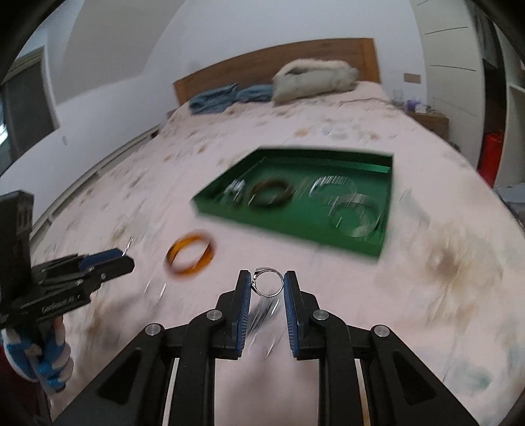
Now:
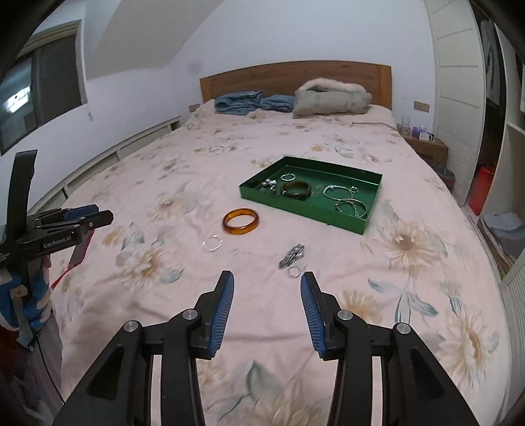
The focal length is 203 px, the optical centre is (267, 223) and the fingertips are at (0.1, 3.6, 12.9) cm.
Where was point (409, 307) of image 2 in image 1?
[456, 382]
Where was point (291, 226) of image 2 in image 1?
[261, 253]
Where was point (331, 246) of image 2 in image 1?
[329, 288]
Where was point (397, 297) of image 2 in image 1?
[442, 372]
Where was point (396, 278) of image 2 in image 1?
[439, 336]
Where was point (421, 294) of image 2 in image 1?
[473, 355]
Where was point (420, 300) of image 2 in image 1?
[471, 366]
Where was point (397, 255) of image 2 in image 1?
[439, 292]
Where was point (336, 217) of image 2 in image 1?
[333, 230]
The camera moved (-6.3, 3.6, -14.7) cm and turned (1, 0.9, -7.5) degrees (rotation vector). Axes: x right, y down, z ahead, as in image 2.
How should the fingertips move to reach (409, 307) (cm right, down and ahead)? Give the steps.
Match in image 1: (456, 382)
Lens distortion: too large to triangulate
Estimated depth ≈ 21.1 cm
Right of the camera ≈ 19.5 cm
Down from the camera ≈ 11.6 cm
Offset = (right, down, depth) − fingertips = (19.5, 11.6, 21.1) − (0.1, 3.6, 12.9) = (19.4, 8.0, 8.2) cm
Between the fingers? no
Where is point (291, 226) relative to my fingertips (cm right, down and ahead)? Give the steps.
Match in image 1: (261, 253)
Lens distortion: small
Corrected for the turn = (261, 253) rotated by (-1, -0.9, 7.5) degrees = (254, 255)
Shift in x = 254 − 291 = -37 px
Pixels from centre = 254 − 267 = -13 px
Depth = (focal length × move right − pixels from centre × move ahead) ÷ shift = (203 × (-6.3) − (-13) × (-14.7)) ÷ (-37) = (-1278.9 − 191.1) ÷ (-37) = -1470 ÷ (-37) = 39.7 cm
Right of the camera = (x − centre x) × depth ÷ focal length = (291 − 267) × 39.7 ÷ 203 = 4.7 cm
Down from the camera = (y − centre y) × depth ÷ focal length = (226 − 223) × 39.7 ÷ 203 = 0.6 cm
Offset = (right, down, depth) − fingertips = (4.7, 0.6, 39.7) − (0.1, 3.6, 12.9) = (4.6, -3.0, 26.8) cm
Between the fingers? no
